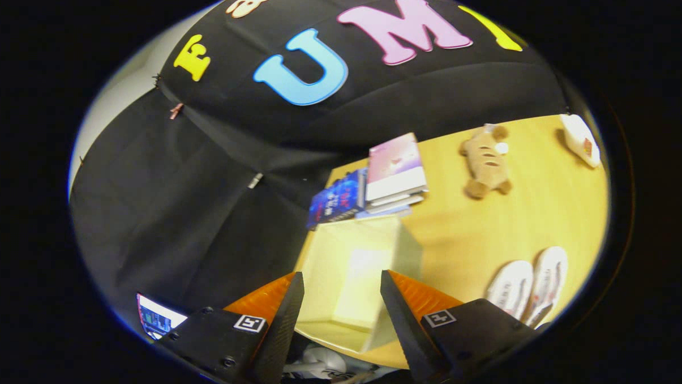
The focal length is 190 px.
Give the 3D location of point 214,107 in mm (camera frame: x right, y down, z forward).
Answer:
(-665, -520, 716)

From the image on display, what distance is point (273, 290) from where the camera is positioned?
104 mm

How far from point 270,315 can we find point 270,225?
3.246 feet

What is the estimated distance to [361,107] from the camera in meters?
0.626

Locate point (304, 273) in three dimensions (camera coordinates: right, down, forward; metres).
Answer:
(-0.078, 0.197, 0.355)

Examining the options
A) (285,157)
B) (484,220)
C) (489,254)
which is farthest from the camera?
(285,157)

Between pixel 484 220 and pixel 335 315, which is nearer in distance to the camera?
pixel 484 220

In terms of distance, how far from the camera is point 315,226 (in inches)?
26.57

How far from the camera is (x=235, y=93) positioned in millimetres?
636

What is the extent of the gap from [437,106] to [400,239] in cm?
55.4

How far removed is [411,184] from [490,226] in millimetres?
228

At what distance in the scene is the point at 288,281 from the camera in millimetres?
119

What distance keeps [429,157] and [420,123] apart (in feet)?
0.527

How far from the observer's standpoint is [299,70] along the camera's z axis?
524mm

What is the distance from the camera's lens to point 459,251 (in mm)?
330

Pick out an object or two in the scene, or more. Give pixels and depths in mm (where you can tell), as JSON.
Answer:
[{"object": "small screen", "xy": [155, 318]}, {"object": "pale storage box", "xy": [352, 271], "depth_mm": 457}, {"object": "brown plush toy", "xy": [486, 161], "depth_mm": 342}, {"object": "white bottle", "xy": [582, 138]}, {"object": "wooden table", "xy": [483, 237], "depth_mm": 307}]

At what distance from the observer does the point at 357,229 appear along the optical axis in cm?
38.6

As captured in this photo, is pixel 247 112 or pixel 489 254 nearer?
pixel 489 254
